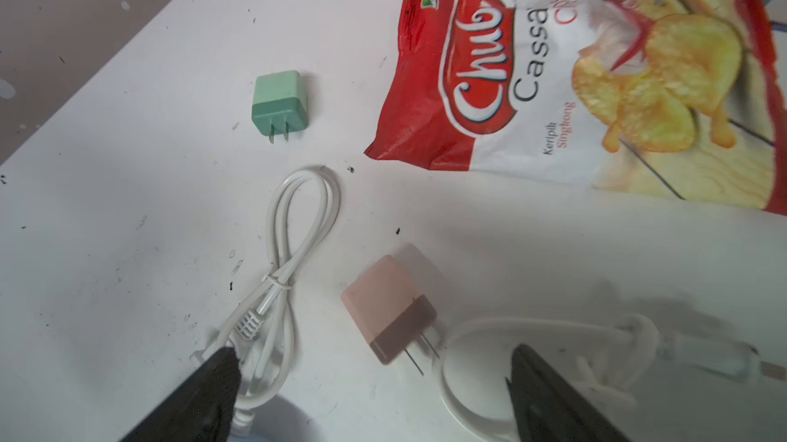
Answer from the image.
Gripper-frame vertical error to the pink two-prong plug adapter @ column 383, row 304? Down: 5.2 cm.
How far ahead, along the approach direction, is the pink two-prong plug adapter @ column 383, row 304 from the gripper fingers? Approximately 7.0 cm.
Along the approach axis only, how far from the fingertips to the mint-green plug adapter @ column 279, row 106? Approximately 19.2 cm.
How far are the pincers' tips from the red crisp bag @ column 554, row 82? Approximately 20.5 cm.
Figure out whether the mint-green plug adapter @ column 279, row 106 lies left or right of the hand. Left.
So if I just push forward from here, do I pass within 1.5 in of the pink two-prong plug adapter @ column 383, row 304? No.
